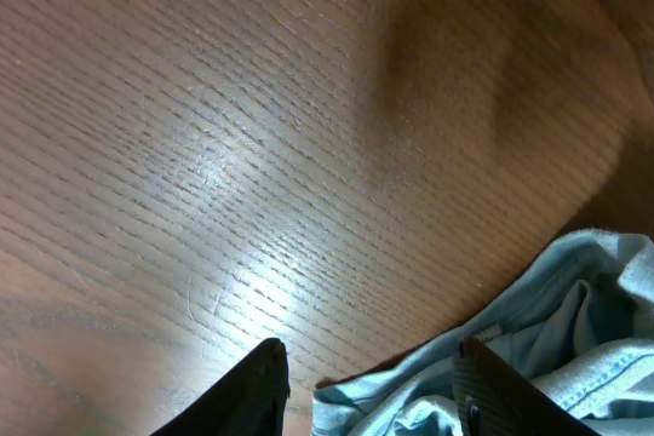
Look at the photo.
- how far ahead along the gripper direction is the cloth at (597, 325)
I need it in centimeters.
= 4.8
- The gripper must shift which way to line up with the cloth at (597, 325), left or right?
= right
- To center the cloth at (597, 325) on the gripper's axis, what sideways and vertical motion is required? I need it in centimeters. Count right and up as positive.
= [8.9, -3.2]
